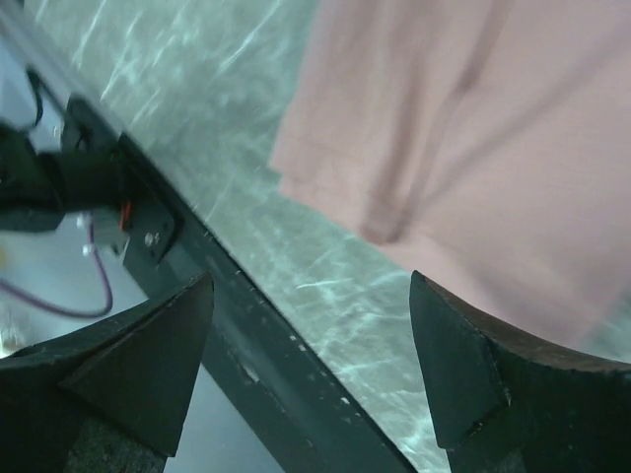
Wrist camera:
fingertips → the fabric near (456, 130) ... 13.0 centimetres
